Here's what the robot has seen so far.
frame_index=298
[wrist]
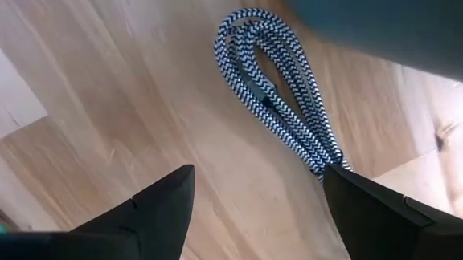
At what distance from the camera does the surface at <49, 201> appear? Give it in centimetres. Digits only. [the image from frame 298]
13.9

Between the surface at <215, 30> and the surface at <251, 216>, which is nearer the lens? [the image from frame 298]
surface at <215, 30>

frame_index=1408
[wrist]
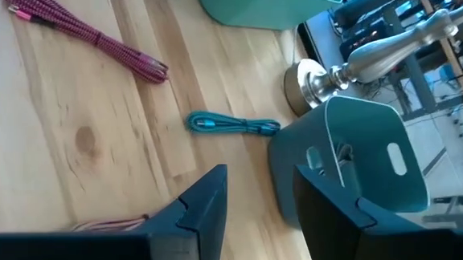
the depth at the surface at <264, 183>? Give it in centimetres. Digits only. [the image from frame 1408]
38.4

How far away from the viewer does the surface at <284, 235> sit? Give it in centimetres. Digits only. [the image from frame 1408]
37.9

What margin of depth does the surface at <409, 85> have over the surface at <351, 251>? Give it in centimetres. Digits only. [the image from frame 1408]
267.8

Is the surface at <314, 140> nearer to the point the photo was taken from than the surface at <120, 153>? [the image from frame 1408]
No.

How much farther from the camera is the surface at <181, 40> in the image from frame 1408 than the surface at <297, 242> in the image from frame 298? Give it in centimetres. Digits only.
20.4

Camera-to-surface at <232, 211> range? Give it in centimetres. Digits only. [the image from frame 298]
15.3

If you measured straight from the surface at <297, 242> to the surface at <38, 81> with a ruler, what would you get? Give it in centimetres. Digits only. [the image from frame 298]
16.8

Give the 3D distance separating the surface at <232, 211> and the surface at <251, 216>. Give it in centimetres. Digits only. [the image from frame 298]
1.3

